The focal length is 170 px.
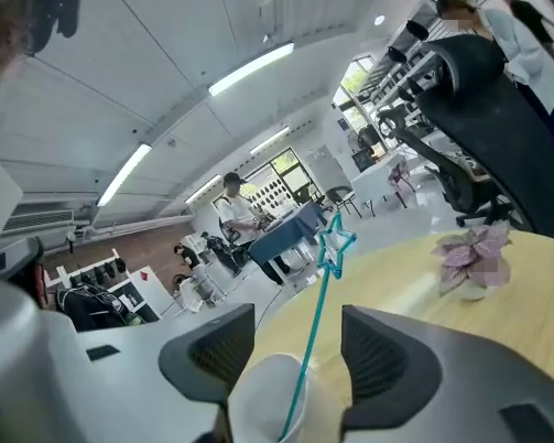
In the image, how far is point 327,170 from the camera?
17.106 ft

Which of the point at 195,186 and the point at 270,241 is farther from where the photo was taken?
the point at 195,186

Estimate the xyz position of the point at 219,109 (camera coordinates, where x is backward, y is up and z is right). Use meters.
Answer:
(-2.500, 1.889, -1.013)

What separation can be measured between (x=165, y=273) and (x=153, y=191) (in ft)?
6.392

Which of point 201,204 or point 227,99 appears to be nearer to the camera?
point 227,99

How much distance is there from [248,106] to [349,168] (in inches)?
150.90

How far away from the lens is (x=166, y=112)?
6.145 ft

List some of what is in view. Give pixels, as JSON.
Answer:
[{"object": "cup", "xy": [278, 419]}, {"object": "star stick", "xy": [317, 320]}]

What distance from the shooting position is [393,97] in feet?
5.902

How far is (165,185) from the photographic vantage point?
358.9 cm

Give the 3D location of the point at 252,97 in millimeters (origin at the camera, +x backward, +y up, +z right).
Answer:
(-2654, 2257, -493)

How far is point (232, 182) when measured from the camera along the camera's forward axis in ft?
6.393

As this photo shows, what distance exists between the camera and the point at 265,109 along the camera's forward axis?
3.246 m

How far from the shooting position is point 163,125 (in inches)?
76.34

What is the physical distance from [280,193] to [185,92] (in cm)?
408.9

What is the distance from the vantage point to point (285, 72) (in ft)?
7.762

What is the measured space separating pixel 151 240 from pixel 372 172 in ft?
16.521
